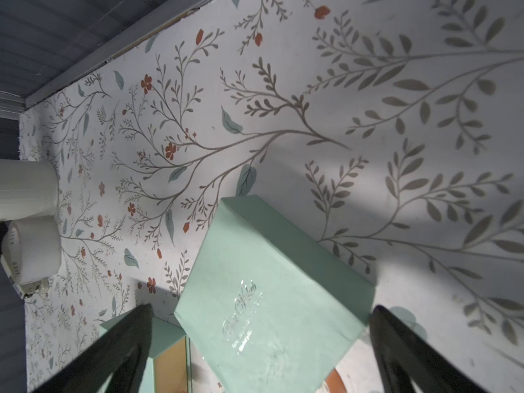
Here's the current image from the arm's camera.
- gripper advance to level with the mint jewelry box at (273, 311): 0.7 centimetres
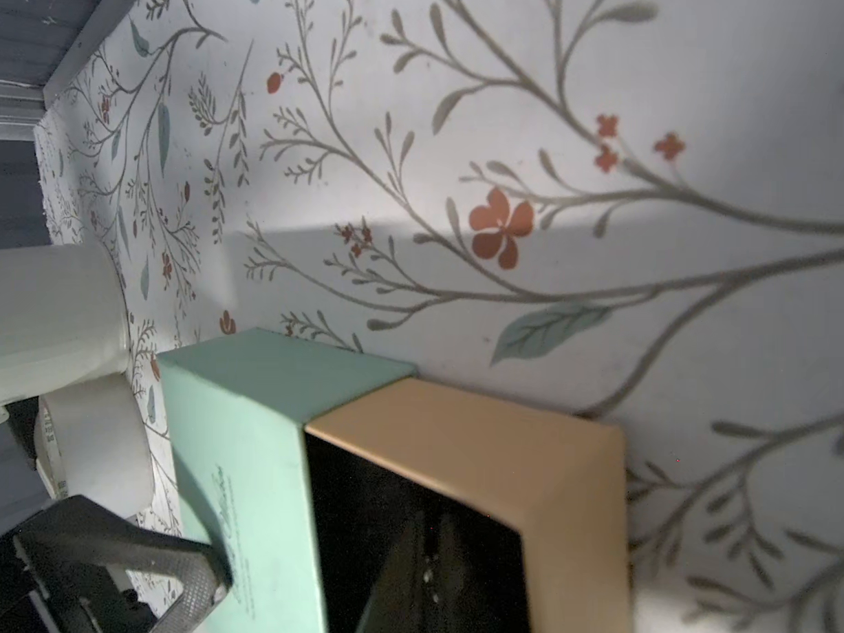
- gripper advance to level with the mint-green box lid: 3.5 centimetres
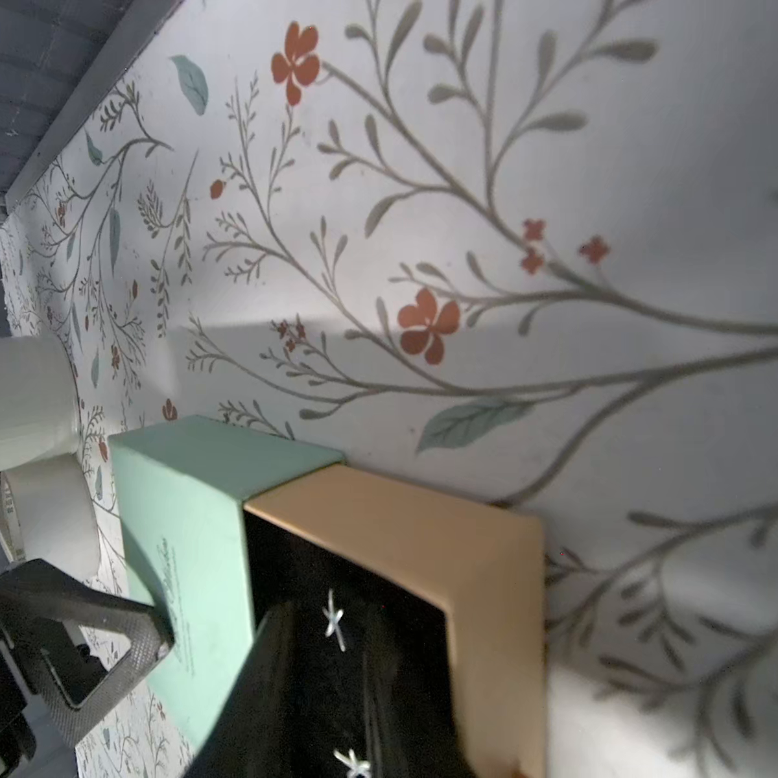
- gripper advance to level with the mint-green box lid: 3.9 centimetres
